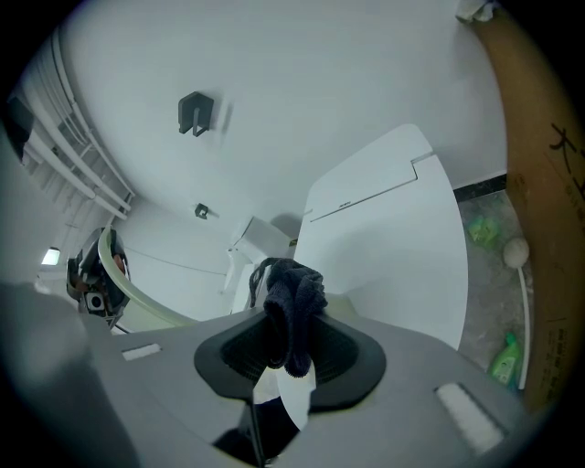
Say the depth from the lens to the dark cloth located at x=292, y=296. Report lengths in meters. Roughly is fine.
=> I'd estimate 0.09 m.
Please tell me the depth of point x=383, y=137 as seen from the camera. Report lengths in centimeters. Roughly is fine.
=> It's 27 cm away.
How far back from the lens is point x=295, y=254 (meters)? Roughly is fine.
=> Looks like 0.42 m.
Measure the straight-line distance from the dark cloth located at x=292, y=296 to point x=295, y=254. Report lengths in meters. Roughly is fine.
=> approx 0.33 m
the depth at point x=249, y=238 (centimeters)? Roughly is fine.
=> I'd estimate 79 cm.
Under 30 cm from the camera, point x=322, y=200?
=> no
